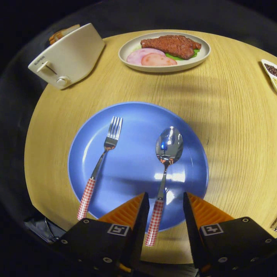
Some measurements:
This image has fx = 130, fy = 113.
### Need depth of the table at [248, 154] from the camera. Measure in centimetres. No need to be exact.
14 cm

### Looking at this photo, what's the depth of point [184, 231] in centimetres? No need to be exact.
14 cm

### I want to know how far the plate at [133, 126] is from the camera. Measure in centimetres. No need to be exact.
19 cm

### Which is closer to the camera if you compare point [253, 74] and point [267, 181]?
point [267, 181]

